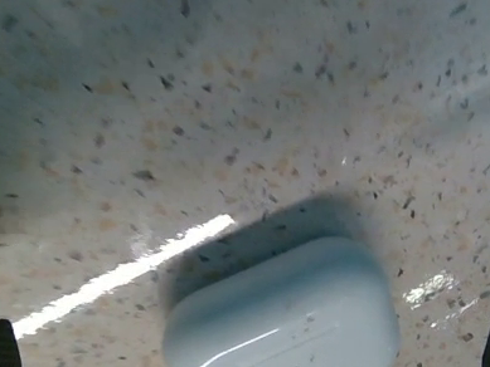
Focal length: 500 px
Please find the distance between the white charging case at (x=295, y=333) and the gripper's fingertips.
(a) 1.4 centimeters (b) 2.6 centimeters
b
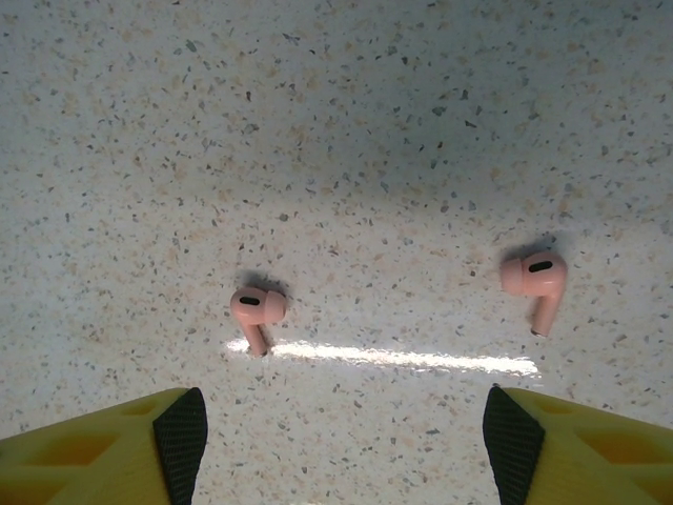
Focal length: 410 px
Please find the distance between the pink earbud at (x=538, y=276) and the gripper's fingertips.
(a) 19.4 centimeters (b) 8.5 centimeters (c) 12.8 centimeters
b
